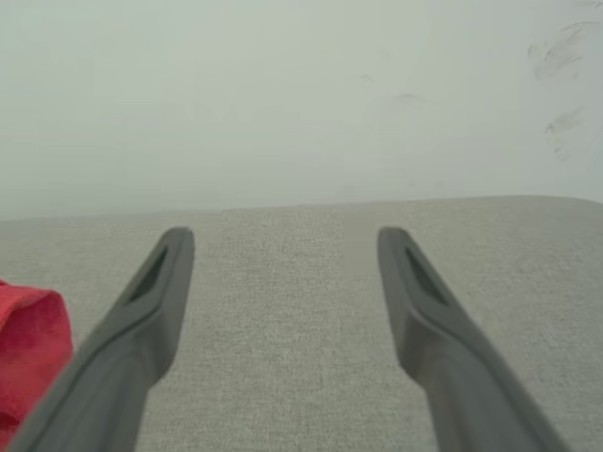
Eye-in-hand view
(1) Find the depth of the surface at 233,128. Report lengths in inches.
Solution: The depth is 23.9 inches.
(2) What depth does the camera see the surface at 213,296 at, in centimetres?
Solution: The camera is 34.5 centimetres from the surface at 213,296.
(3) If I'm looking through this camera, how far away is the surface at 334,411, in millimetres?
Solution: The surface at 334,411 sits about 260 millimetres away.
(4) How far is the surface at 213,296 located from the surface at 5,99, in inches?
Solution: About 18.0 inches.
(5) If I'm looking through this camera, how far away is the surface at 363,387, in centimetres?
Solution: It's roughly 27.3 centimetres from the lens.
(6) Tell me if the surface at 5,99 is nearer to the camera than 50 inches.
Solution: Yes
